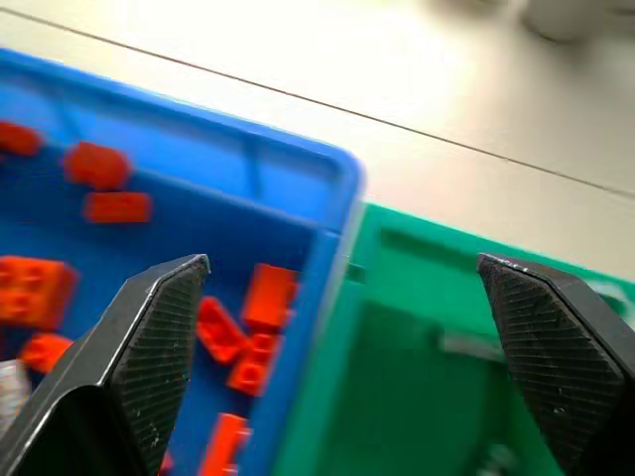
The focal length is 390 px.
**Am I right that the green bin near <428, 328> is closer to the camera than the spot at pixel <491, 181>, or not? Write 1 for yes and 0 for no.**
1

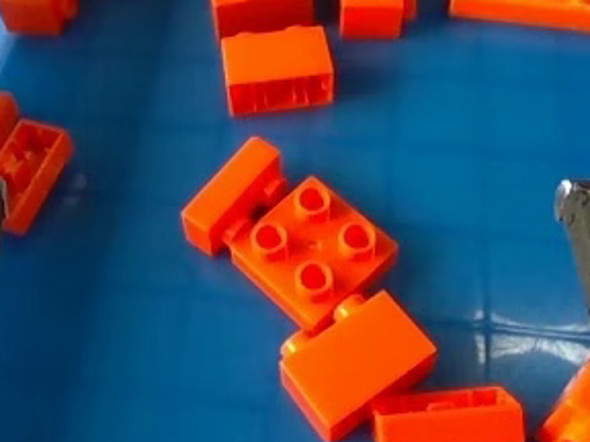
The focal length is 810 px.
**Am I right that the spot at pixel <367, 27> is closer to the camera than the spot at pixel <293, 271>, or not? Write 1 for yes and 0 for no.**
0

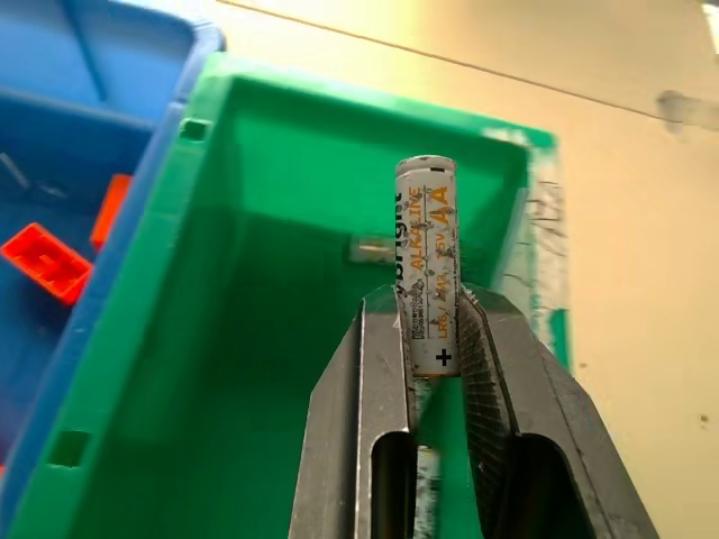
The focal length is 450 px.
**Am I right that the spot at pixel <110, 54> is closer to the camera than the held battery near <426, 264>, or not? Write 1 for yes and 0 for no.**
0

